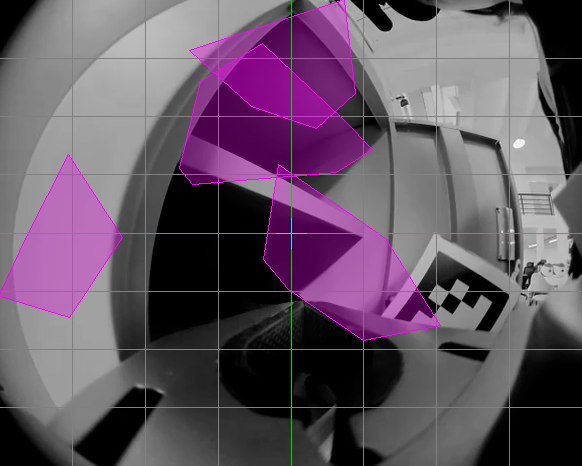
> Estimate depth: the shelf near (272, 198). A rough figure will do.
12 cm
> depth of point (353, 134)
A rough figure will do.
28 cm
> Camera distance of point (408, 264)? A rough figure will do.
18 cm
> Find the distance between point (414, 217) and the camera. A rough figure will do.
19 cm
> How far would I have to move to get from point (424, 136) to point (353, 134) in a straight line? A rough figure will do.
15 cm
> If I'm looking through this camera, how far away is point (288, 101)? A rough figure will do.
24 cm
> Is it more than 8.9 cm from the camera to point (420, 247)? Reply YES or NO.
YES
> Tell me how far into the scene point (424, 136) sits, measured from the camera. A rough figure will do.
19 cm
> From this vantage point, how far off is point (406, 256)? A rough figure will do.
19 cm
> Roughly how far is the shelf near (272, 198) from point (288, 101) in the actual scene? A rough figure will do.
26 cm
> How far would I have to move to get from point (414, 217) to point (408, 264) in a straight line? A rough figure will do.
7 cm
